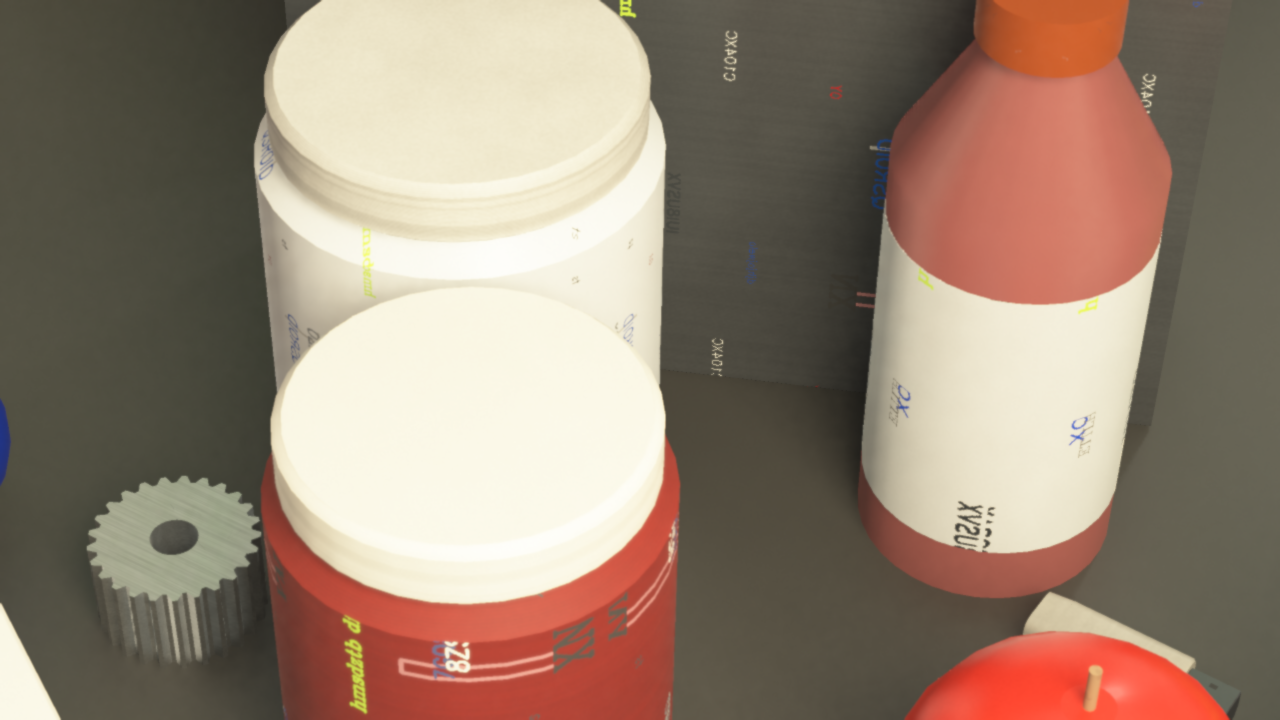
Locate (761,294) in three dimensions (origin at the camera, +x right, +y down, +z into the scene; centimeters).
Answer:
(2.9, -1.6, 67.2)

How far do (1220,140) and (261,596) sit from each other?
300 mm

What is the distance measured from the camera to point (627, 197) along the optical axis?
1.891 feet

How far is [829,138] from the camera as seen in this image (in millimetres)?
637

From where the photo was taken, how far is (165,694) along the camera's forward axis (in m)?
0.615

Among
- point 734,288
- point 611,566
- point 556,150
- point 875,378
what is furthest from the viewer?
point 734,288

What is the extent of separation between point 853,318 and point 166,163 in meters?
0.199

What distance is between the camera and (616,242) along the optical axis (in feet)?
1.885

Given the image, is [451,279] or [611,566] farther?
[451,279]

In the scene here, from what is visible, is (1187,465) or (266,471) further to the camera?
(1187,465)

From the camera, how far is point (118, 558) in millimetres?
615

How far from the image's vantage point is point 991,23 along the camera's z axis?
558 mm

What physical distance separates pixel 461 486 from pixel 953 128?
13.4 cm

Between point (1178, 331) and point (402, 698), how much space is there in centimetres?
26.7

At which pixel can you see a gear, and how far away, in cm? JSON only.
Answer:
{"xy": [178, 571], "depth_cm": 61.2}

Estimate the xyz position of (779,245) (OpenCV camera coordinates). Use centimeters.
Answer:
(3.3, -2.7, 66.1)

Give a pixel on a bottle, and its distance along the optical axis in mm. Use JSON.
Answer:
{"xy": [1011, 303], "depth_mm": 580}

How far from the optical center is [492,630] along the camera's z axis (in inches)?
20.08

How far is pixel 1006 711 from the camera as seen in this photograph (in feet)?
1.734
